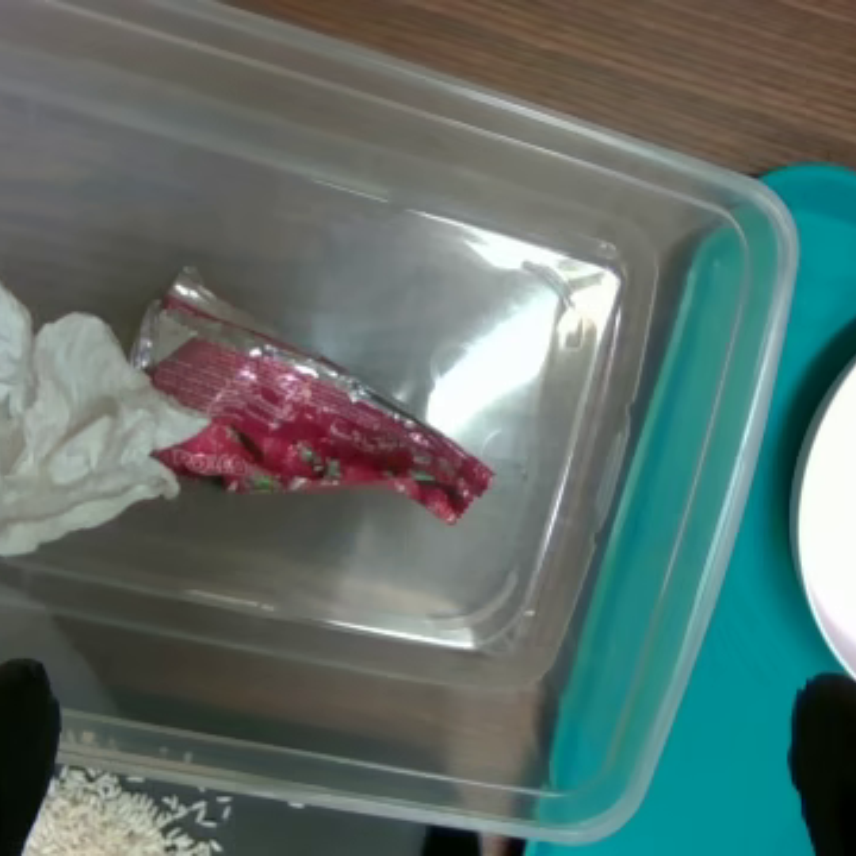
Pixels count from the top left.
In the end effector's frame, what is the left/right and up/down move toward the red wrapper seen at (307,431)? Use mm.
The in-plane displacement from the gripper axis to the red wrapper seen at (307,431) amounts to 40 millimeters left and 42 millimeters down.
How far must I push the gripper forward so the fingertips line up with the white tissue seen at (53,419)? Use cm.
Moving straight along its axis, the tool tip reaches the level of the white tissue seen at (53,419) after 14.4 centimeters.
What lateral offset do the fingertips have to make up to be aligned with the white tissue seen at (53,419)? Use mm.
The side offset from the fingertips to the white tissue seen at (53,419) works out to 116 millimeters left.
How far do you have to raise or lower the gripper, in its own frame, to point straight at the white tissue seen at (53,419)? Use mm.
The up/down offset of the white tissue seen at (53,419) from the tool axis, in the end effector's frame, is 30 millimeters down.
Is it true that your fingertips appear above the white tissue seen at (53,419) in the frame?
No.
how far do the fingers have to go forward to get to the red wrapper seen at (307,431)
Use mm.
Only counting the approach direction, the red wrapper seen at (307,431) is forward of the fingertip plane by 162 millimeters.
